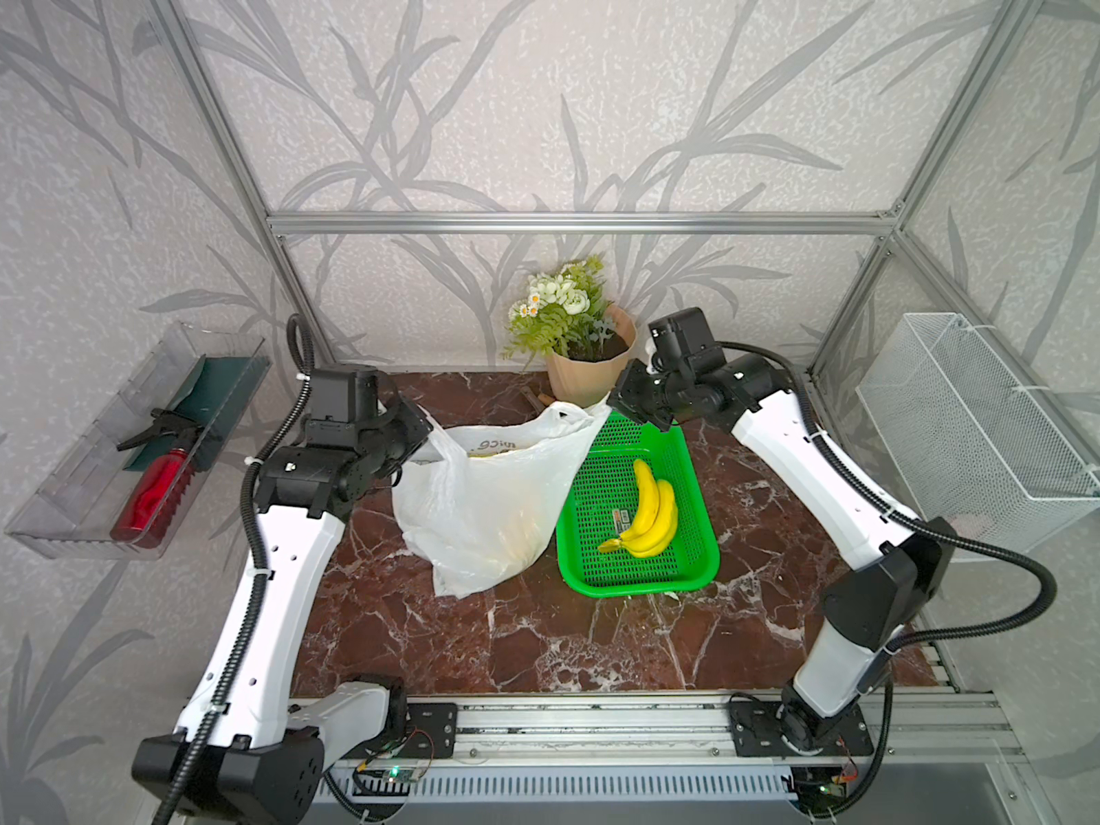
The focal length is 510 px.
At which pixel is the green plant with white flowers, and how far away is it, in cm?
(565, 310), 92.6 cm
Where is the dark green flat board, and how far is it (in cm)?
(216, 388), 77.8 cm
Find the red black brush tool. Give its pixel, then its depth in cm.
(150, 504), 59.8 cm
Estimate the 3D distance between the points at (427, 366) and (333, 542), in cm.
84.0
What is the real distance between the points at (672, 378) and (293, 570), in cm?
46.2
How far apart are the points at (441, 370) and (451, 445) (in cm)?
55.2
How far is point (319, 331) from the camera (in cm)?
114.8
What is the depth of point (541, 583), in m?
0.898
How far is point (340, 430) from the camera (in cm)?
50.5
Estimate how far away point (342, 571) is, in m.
0.913
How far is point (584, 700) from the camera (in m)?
0.783
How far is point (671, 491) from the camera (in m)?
0.917
